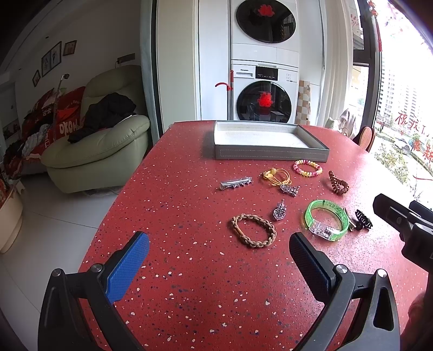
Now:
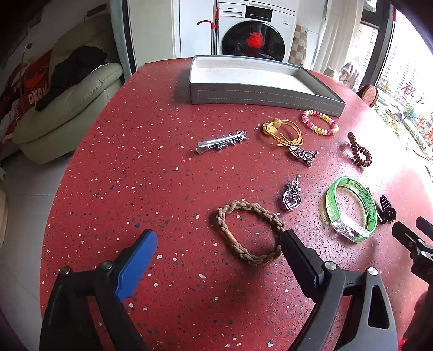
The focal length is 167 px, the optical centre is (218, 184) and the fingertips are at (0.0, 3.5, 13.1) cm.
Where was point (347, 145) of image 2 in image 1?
[328, 180]
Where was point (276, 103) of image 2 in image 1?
[275, 158]
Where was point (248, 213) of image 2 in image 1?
[251, 221]
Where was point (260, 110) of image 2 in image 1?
[263, 163]
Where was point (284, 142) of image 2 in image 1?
[276, 182]
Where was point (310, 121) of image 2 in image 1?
[298, 168]
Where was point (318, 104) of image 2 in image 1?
[308, 154]
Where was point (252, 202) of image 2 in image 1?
[253, 215]
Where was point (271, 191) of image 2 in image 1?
[266, 210]
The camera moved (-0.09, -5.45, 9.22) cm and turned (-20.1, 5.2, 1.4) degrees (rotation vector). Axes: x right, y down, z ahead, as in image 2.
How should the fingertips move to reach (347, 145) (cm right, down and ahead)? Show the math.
In image 1: (328, 180)
Lens distortion: too large to triangulate
Depth ≈ 20.5 cm
Right of the camera ≈ 20.9 cm
Down from the camera ≈ -6.4 cm
From the fingertips = (right, down, depth) − fingertips = (20.9, -6.4, 20.5) − (0.0, 3.5, 13.1) = (20.9, -9.9, 7.4) cm
Between the fingers? no
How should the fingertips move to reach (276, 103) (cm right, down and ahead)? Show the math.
In image 1: (275, 158)
Lens distortion: too large to triangulate
Depth ≈ 23.5 cm
Right of the camera ≈ 9.4 cm
Down from the camera ≈ -13.1 cm
From the fingertips = (right, down, depth) − fingertips = (9.4, -13.1, 23.5) − (0.0, 3.5, 13.1) = (9.4, -16.6, 10.4) cm
Between the fingers? no
